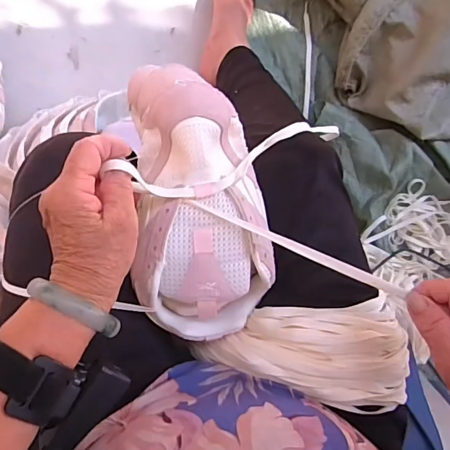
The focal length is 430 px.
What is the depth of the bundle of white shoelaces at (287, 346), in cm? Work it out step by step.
Edges: (196, 357), (406, 332)
Actual size ~ 19.1 cm
Size in pixels = sqrt((406 - 196)**2 + (357 - 332)**2) = 211 px
Depth = focal length * actual size / size in pixels = 430 * 19.1 / 211 = 38.9 cm
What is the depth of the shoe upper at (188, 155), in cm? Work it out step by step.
Edges: (191, 69), (195, 340)
Actual size ~ 23.5 cm
Size in pixels = sqrt((195 - 191)**2 + (340 - 69)**2) = 271 px
Depth = focal length * actual size / size in pixels = 430 * 23.5 / 271 = 37.3 cm
